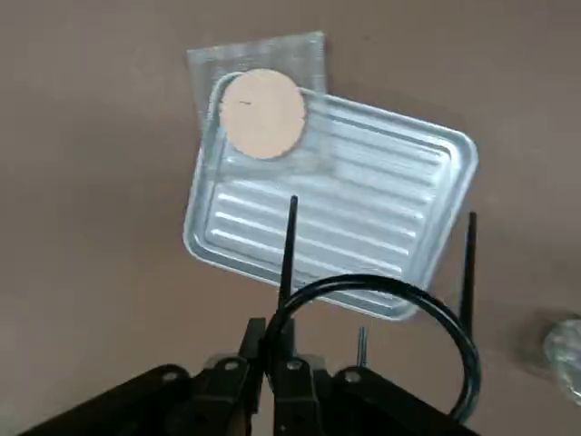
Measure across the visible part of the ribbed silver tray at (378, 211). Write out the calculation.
Physical span ≈ 25.9 cm
Edge pixels: (197, 165), (452, 224)
Apparent span = √((452 − 197)² + (224 − 165)²) = 262 px
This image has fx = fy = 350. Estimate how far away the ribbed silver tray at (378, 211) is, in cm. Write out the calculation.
Depth = focal length × physical span / apparent span = 350 × 25.9 / 262 = 34.6 cm
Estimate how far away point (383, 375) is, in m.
0.40
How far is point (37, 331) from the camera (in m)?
0.45
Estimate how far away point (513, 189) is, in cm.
33.4
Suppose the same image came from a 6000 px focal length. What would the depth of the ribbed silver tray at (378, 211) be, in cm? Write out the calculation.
Depth = focal length × physical span / apparent span = 6000 × 25.9 / 262 = 593.1 cm
